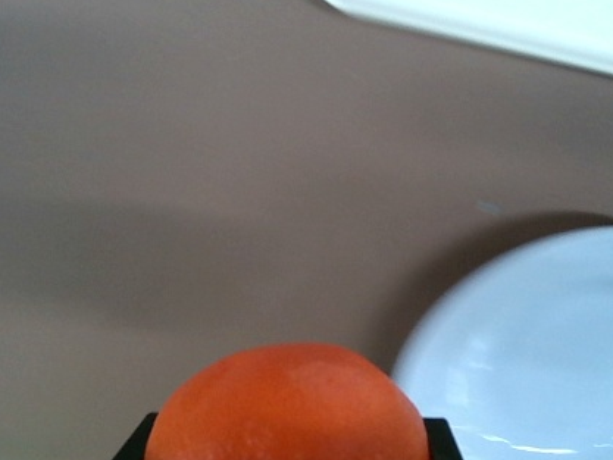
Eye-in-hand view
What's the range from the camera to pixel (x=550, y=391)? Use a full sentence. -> Pixel (x=550, y=391) lies at roughly 33.9 centimeters from the camera.
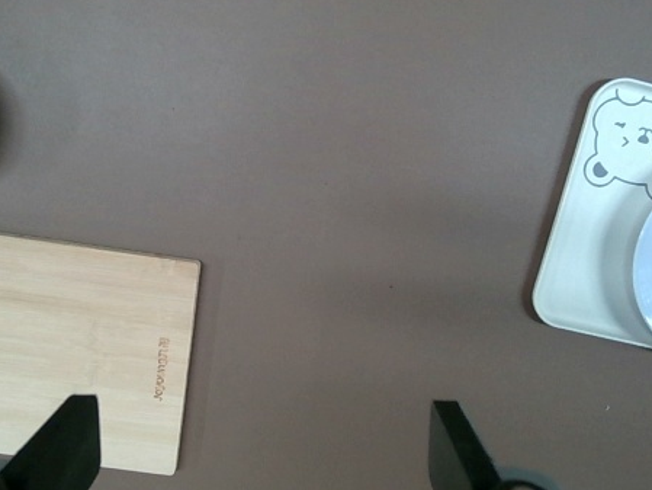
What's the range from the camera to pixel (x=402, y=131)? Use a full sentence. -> Pixel (x=402, y=131) lies at roughly 57.8 centimeters from the camera.
